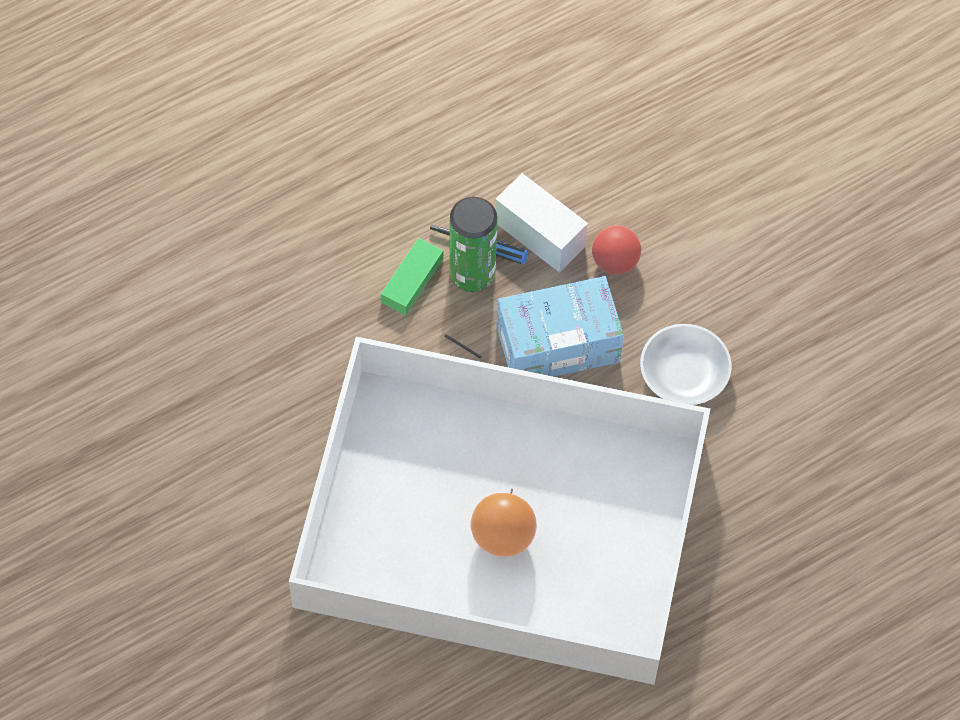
### The box at column 561, row 328 is less than 2.3 metres from camera, true?
No

### Can you tell how far the point at column 599, row 360 is from the camera? Answer in a sentence.
The depth is 2.98 metres.

### How far into the scene is the block at column 412, row 276, counting from the camera? Answer in a sentence.
The camera is 3.02 metres from the block at column 412, row 276.

### What's the range from the camera to the bowl at column 686, row 364? Tell me briefly.
Somewhere near 3.00 metres.

